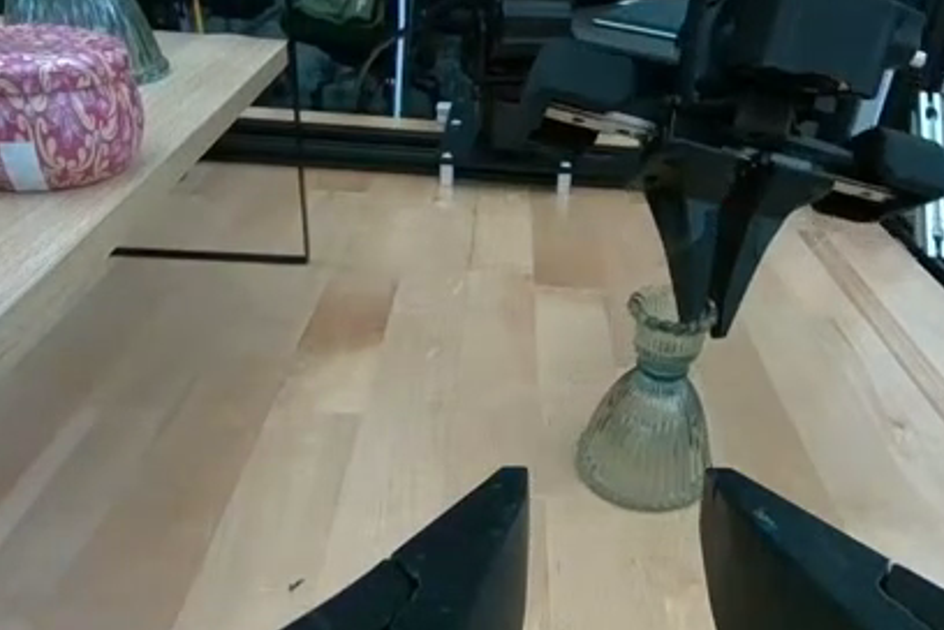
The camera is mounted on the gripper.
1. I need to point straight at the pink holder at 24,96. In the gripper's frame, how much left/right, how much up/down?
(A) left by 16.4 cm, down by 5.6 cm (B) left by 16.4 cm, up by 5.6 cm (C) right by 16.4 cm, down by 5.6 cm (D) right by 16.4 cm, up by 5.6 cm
(B)
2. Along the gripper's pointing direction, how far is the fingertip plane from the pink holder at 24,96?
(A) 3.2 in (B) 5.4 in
(B)
